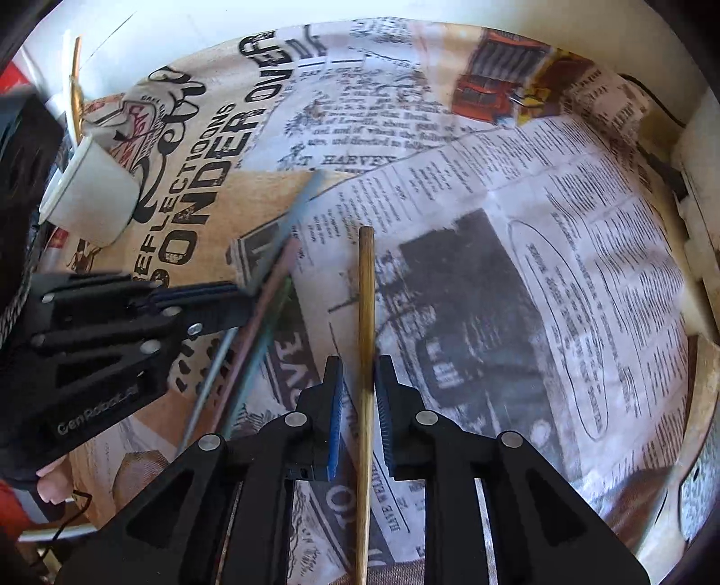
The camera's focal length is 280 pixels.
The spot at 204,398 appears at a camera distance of 13.8cm.
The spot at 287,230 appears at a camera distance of 15.7cm.
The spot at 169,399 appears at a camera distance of 14.2cm.
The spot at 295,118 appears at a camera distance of 18.7cm.
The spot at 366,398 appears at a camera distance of 11.8cm.
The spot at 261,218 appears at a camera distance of 16.4cm.
